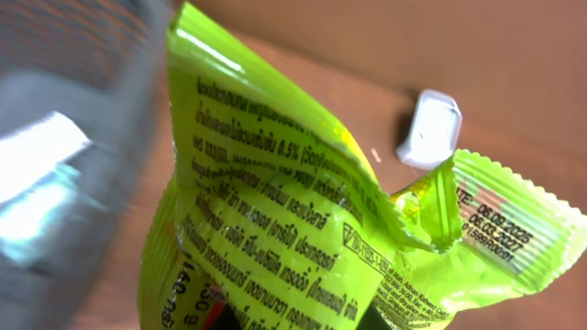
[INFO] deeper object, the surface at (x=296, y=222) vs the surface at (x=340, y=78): the surface at (x=340, y=78)
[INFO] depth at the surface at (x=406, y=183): 619mm
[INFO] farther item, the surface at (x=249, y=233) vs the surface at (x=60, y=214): the surface at (x=60, y=214)
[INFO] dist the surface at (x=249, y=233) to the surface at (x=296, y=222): 11mm
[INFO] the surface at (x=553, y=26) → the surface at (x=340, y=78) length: 355mm
